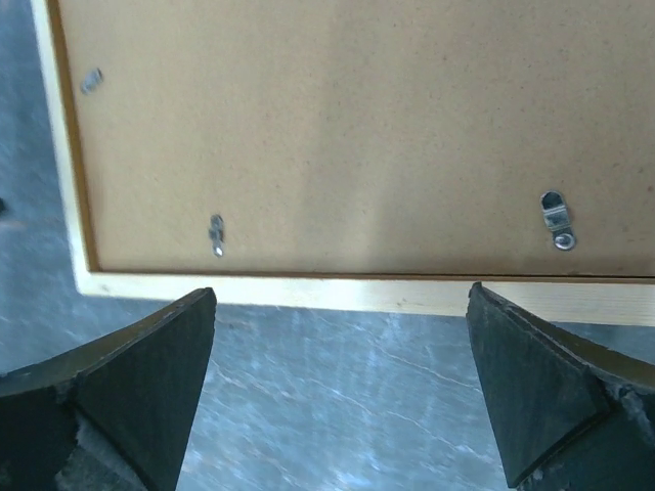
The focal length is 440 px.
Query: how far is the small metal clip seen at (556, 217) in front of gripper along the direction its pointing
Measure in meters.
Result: around 0.031 m
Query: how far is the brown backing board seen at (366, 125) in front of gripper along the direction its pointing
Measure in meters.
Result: around 0.083 m
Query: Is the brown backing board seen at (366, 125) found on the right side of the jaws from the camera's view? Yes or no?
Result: yes
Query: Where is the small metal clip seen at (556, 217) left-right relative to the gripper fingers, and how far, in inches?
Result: right: 3.2 in
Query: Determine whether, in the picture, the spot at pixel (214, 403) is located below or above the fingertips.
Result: below
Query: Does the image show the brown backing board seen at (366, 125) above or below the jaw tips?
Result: above
